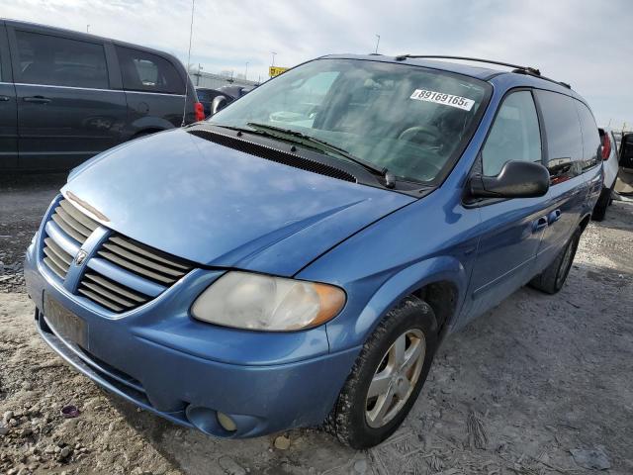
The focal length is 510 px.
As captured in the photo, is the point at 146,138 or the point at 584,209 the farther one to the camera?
the point at 584,209

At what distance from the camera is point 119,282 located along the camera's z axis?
1799 millimetres

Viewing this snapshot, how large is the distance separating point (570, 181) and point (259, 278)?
2907 mm

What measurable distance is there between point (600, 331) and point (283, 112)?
10.1 feet

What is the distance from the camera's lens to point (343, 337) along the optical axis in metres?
1.79

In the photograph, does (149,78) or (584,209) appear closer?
(584,209)

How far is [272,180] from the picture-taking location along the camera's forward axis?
217 cm

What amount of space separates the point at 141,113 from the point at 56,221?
4.13 metres

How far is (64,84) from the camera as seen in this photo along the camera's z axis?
5426 millimetres

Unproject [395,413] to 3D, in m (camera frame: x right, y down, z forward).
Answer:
(0.36, 0.79, 2.32)

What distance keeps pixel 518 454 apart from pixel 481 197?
4.03ft

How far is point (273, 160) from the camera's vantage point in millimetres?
2379

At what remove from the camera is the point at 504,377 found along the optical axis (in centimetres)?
313

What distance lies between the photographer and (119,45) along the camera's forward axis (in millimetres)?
5848

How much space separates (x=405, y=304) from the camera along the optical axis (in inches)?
81.9

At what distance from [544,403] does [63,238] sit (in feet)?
8.62

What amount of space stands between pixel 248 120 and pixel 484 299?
5.47 ft

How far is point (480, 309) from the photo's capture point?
9.59 ft

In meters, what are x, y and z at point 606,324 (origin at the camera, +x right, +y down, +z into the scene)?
(2.41, 0.72, 4.27)

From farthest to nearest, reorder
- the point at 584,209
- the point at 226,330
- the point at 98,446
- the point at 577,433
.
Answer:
the point at 584,209 → the point at 577,433 → the point at 98,446 → the point at 226,330

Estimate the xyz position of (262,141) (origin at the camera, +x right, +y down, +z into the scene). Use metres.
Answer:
(-0.27, -0.49, 2.59)

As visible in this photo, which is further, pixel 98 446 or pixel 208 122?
pixel 208 122

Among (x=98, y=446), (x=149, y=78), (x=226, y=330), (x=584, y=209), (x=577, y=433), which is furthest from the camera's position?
(x=149, y=78)
